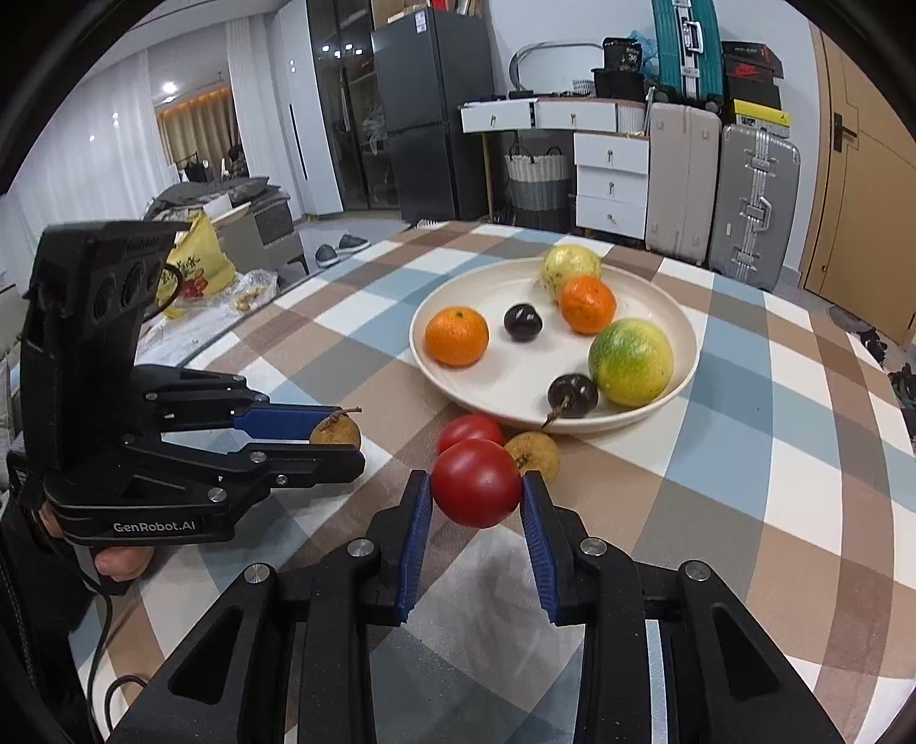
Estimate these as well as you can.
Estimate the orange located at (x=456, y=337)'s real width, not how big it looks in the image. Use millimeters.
Somewhere near 44 mm.
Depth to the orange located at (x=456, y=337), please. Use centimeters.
I'd estimate 23.4 cm.
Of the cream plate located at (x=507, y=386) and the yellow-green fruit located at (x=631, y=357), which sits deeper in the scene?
I think the cream plate.
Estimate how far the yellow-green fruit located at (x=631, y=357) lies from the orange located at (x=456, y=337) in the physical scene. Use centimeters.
Around 11.4 cm, point to point.
